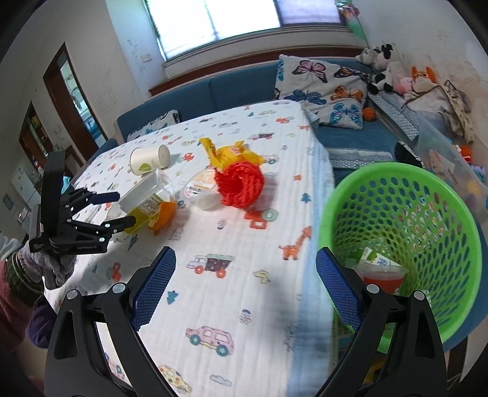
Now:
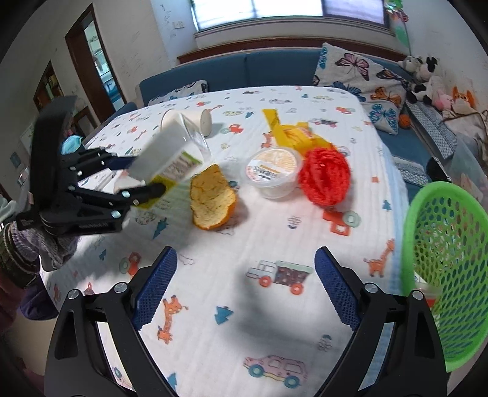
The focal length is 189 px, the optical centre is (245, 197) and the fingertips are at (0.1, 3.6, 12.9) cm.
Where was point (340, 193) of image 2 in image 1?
[245, 196]
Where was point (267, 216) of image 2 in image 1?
[202, 223]
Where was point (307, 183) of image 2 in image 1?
[225, 192]
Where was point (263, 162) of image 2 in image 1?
[196, 182]
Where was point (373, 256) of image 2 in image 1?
[287, 243]
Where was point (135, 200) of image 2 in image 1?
[115, 230]
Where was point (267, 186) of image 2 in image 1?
[196, 199]
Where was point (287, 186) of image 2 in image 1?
[213, 197]
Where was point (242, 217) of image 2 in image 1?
[185, 226]
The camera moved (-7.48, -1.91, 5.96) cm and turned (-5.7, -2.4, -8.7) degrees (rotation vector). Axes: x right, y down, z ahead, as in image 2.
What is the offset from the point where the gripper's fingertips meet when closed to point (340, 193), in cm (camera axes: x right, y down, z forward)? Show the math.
Same point in image 1: (245, 196)
Lens distortion: too large to triangulate
Estimated depth ~ 15.5 cm
Right of the camera ~ 8.6 cm
Down from the camera ~ -0.4 cm
From the fingertips = (right, down, depth) - fingertips = (8.6, -0.4, 15.5) - (0.1, 3.6, 12.9) = (8.5, -4.0, 2.6) cm
If I closed now, would that point be between the fingertips? no
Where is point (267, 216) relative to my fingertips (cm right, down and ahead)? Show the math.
Same point in image 1: (202, 223)
Lens distortion: small
Without the rotation = (202, 223) rotated by (5.7, 2.4, 8.7) degrees = (209, 198)
Parallax in x = 209 - 267 = -58 px
Pixels from centre = 209 - 245 = -36 px
Depth = (focal length * move right - pixels from centre * move ahead) / parallax = (189 * (-7.48) - (-36) * 5.96) / (-58) = (-1413.72 - (-214.56)) / (-58) = -1199.16 / (-58) = 20.7 cm
Right of the camera = (x - centre x) * depth / focal length = (267 - 245) * 20.7 / 189 = 2.4 cm
Down from the camera = (y - centre y) * depth / focal length = (216 - 197) * 20.7 / 189 = 2.1 cm
From the fingertips = (right, down, depth) - fingertips = (2.4, 2.1, 20.7) - (0.1, 3.6, 12.9) = (2.3, -1.5, 7.8) cm
If I closed now, would that point be between the fingertips? no
